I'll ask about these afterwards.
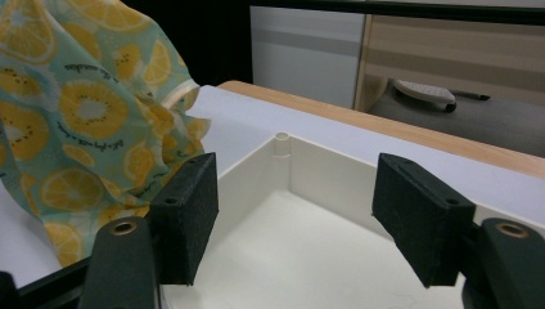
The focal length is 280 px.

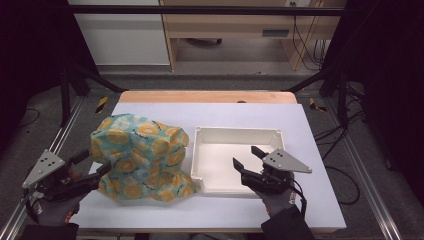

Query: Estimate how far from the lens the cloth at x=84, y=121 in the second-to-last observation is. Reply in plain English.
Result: 19.9 centimetres or so.
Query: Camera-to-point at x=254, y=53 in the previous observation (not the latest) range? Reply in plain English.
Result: I'd estimate 180.8 centimetres.
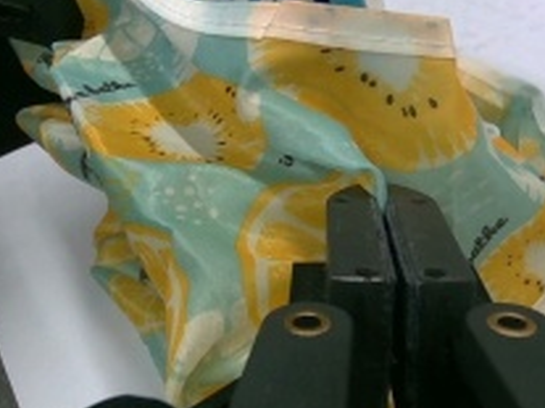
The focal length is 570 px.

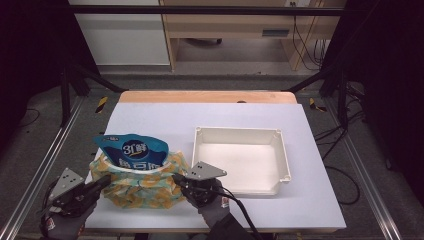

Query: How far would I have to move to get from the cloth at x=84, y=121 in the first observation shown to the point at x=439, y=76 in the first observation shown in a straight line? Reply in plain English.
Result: ~147.4 centimetres
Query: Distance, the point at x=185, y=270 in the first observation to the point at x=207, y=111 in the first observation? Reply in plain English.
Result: Straight line: 52.2 centimetres.
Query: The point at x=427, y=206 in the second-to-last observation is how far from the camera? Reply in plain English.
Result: About 9.7 centimetres from the camera.
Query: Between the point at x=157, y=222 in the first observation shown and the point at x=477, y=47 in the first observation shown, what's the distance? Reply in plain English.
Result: Around 148.7 centimetres, point to point.
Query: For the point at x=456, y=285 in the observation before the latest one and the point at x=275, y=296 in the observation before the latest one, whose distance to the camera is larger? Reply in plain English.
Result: the point at x=275, y=296 in the observation before the latest one
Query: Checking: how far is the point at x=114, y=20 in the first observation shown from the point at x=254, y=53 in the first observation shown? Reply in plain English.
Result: The distance is about 170.6 centimetres.
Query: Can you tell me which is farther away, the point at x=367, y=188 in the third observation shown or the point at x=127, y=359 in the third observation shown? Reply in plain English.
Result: It would be the point at x=127, y=359 in the third observation shown.
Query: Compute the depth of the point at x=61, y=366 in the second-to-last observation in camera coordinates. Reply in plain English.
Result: It's about 25.5 centimetres away.
